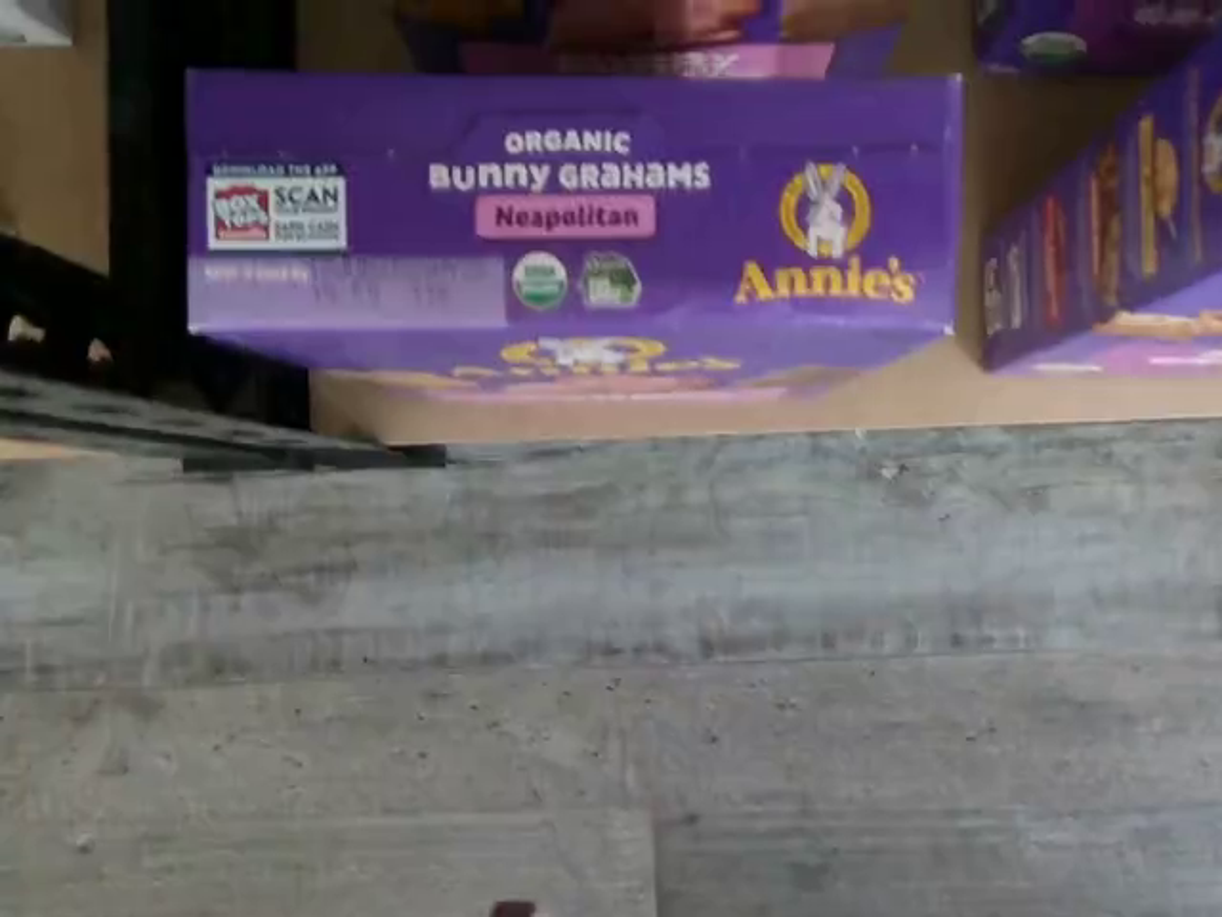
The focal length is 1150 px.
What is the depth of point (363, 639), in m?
0.478
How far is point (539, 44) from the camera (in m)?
0.318
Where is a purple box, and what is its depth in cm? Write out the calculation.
Position in the image: (472, 237)
Endpoints: (190, 233), (958, 239)
Apparent span = sqrt((958 - 190)^2 + (239 - 233)^2) = 768 px
Physical span: about 13.5 cm
Distance = focal length * physical span / apparent span = 1150 * 13.5 / 768 = 20.2 cm
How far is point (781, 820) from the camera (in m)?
0.463
